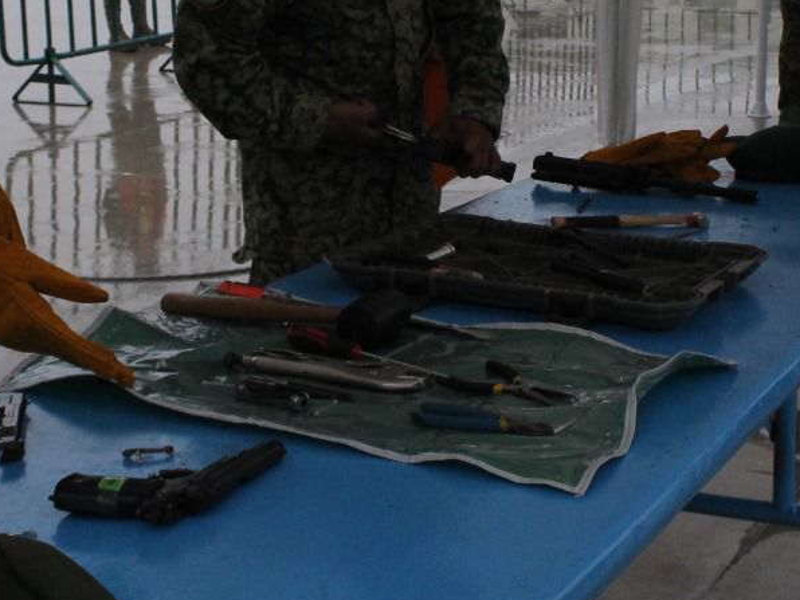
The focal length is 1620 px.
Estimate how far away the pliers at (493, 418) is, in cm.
176.0
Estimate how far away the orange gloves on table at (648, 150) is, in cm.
320.1
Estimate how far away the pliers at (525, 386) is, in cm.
188.3
